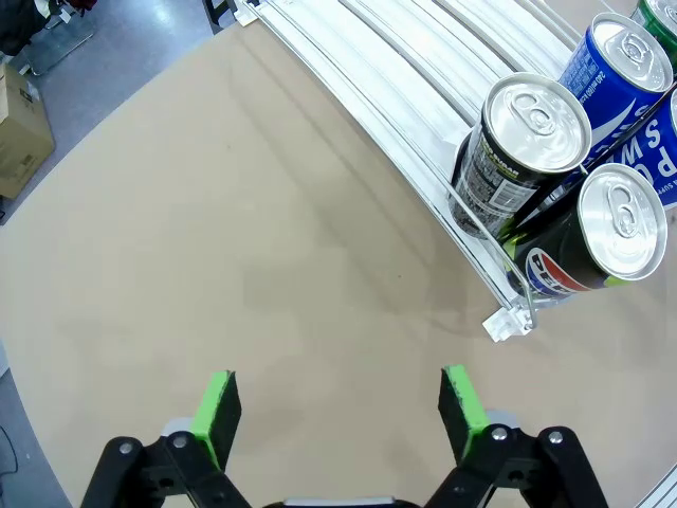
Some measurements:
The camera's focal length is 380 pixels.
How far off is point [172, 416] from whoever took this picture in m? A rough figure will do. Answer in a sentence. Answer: Point [172, 416] sits about 0.26 meters away.
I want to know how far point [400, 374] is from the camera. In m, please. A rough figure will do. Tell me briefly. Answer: Around 0.25 meters.
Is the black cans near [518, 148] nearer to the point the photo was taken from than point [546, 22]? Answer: yep
